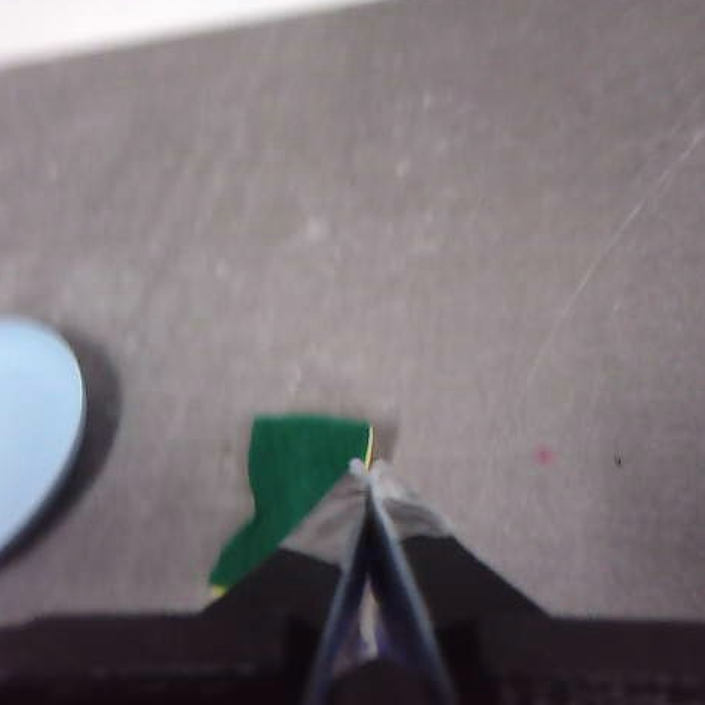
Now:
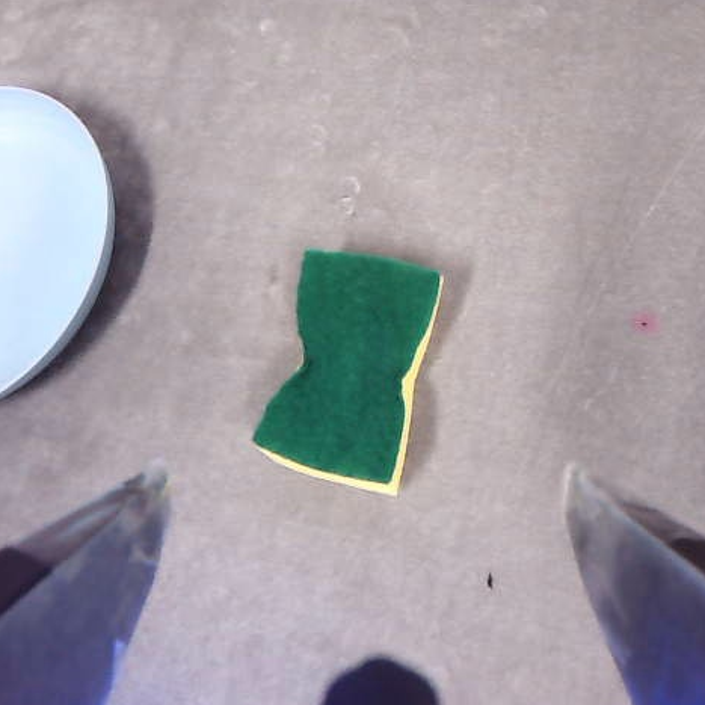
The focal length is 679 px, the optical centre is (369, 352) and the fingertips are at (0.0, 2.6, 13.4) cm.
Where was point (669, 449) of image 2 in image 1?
[579, 558]
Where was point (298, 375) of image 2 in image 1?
[249, 523]
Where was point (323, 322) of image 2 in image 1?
[272, 475]
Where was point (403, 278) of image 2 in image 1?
[340, 429]
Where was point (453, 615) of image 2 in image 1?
out of view
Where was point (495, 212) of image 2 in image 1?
[413, 383]
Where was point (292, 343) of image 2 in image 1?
[243, 502]
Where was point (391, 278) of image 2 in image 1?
[329, 430]
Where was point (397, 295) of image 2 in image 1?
[335, 442]
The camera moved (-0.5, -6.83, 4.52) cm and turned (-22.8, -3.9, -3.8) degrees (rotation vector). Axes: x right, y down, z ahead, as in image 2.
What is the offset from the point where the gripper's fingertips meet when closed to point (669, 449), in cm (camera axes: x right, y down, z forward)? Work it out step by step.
Same point in image 1: (579, 558)
Lens distortion: small
Corrected for the turn = (579, 558) rotated by (22.8, 3.9, 3.8) degrees = (616, 298)
Disparity in y = 298 − 449 = -151 px
Pixels from centre = 298 − 352 = -54 px
Depth = (focal length × move down − pixels from centre × move ahead) ÷ disparity = (679 × (-6.83) − (-54) × 4.52) ÷ (-151) = (-4637.57 − (-244.08)) ÷ (-151) = -4393.49 ÷ (-151) = 29.1 cm
Right of the camera ≈ 12.7 cm
Down from the camera ≈ 4.1 cm
Offset = (right, down, depth) − fingertips = (12.7, 4.1, 29.1) − (0.0, 2.6, 13.4) = (12.7, 1.5, 15.7) cm
If I closed now, would that point be between the fingertips? no
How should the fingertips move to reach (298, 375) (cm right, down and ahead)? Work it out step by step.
Same point in image 1: (249, 523)
Lens distortion: small
Corrected for the turn = (249, 523) rotated by (22.8, 3.9, 3.8) degrees = (297, 242)
Disparity in y = 242 − 375 = -133 px
Pixels from centre = 242 − 352 = -110 px
Depth = (focal length × move down − pixels from centre × move ahead) ÷ disparity = (679 × (-6.83) − (-110) × 4.52) ÷ (-133) = (-4637.57 − (-497.2)) ÷ (-133) = -4140.37 ÷ (-133) = 31.1 cm
Right of the camera = (x − centre x) × depth ÷ focal length = (298 − 369) × 31.1 ÷ 679 = -3.3 cm
Down from the camera = (y − centre y) × depth ÷ focal length = (375 − 352) × 31.1 ÷ 679 = 1.1 cm
Offset = (right, down, depth) − fingertips = (-3.3, 1.1, 31.1) − (0.0, 2.6, 13.4) = (-3.3, -1.5, 17.7) cm
If I closed now, would that point be between the fingertips? no
